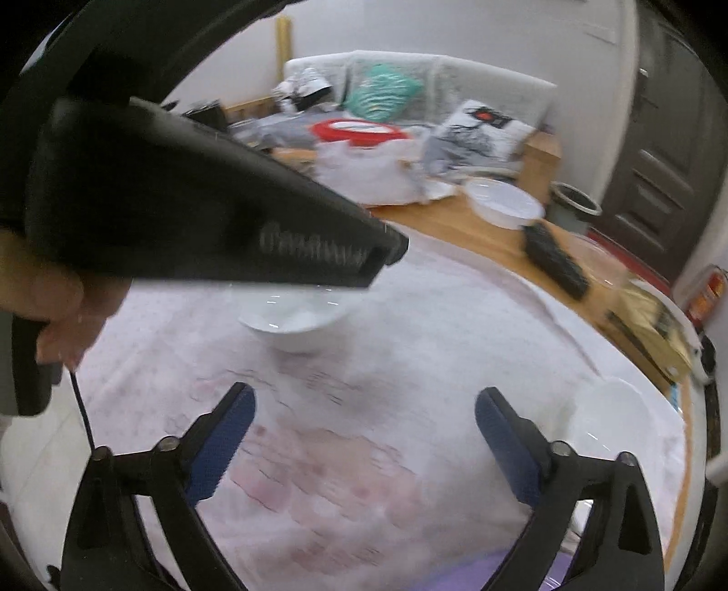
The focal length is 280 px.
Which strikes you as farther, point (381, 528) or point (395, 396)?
point (395, 396)

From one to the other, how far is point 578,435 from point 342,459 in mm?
214

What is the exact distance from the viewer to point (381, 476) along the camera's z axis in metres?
0.177

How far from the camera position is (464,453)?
0.599ft

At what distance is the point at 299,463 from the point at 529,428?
0.548 feet

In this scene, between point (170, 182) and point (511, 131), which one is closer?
point (170, 182)

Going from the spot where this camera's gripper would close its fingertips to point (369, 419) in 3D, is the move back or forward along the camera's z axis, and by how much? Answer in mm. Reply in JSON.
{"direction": "forward", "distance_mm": 80}

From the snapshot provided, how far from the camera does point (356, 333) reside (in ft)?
0.863

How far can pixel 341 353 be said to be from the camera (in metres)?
0.250

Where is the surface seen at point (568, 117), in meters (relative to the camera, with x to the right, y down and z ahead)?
(1.074, -1.008, 0.902)

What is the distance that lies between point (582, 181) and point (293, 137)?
160.2 cm

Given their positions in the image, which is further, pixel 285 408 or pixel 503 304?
pixel 503 304

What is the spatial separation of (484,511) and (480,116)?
1.465 metres

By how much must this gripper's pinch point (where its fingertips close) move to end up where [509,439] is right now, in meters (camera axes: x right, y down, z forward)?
(0.047, 0.006, -0.054)

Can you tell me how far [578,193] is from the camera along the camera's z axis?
1.037 metres

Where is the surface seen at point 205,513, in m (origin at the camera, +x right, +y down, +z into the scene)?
(-0.120, 0.155, 0.145)

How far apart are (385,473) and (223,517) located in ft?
0.423

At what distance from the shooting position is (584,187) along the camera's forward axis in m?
1.101

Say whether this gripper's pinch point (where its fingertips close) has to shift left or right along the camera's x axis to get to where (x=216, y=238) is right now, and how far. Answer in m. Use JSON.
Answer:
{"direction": "left", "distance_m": 0.021}

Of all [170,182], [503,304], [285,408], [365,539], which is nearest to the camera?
[170,182]

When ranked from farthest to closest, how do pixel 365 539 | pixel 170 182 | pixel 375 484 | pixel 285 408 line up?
pixel 285 408 → pixel 375 484 → pixel 365 539 → pixel 170 182

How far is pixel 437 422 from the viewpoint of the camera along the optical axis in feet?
0.676

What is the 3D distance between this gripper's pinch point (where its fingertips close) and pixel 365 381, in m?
0.105

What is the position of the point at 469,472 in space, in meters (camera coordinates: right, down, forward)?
(0.079, 0.121, 0.172)

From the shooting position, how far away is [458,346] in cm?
25.5

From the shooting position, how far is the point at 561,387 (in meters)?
0.216

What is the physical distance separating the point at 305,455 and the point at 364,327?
0.131m
